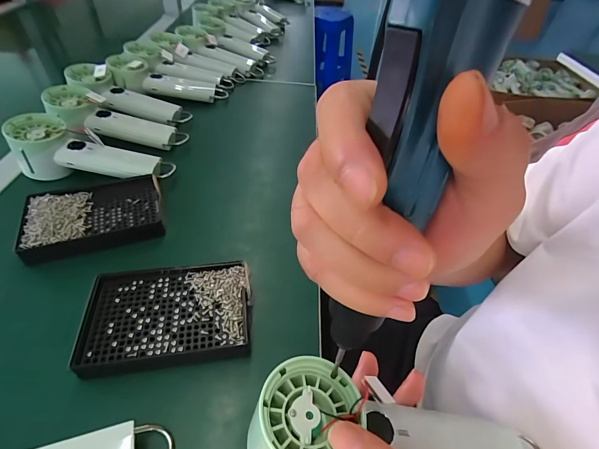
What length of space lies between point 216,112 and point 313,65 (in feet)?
1.794

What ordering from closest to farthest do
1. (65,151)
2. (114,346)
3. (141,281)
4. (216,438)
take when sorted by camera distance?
(216,438)
(114,346)
(141,281)
(65,151)

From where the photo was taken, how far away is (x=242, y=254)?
353 mm

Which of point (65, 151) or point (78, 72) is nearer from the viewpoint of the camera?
point (65, 151)

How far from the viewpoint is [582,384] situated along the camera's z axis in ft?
0.679

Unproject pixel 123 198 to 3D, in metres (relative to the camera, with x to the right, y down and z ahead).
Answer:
(-0.212, -0.031, 0.387)

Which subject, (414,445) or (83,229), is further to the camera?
(83,229)

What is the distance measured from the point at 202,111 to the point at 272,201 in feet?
0.894

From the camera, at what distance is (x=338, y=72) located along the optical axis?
266.9 cm

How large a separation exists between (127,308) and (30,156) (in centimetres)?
25.1

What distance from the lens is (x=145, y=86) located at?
1.841 feet

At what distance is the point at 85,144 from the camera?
0.413 metres

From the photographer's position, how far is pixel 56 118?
0.424 meters

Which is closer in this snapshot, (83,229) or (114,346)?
(114,346)

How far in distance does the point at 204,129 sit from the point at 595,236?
1.629 feet

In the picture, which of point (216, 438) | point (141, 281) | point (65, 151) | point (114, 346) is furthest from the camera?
point (65, 151)

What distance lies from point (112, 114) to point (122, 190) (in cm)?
15.0

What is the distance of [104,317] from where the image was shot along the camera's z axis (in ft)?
0.936

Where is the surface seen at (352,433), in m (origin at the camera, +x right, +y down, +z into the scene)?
(0.028, 0.109, 0.169)

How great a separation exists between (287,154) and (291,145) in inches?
1.16

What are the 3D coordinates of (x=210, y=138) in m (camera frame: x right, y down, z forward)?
(-0.140, -0.136, 0.511)

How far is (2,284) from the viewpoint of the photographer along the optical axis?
30.6cm

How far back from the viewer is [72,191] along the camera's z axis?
1.270 ft
